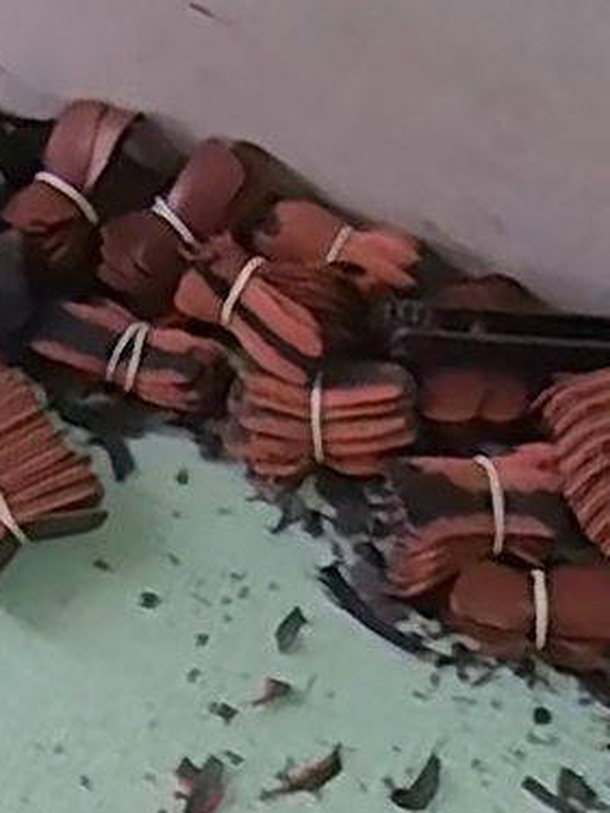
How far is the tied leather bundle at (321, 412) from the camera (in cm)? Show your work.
Endpoints: (227, 419), (418, 426)
Real size: about 8.5 cm
Size in pixels = sqrt((418 - 227)^2 + (426 - 419)^2) = 191 px
Focal length: about 1320 px
Depth = focal length * real size / size in pixels = 1320 * 8.5 / 191 = 58.7 cm
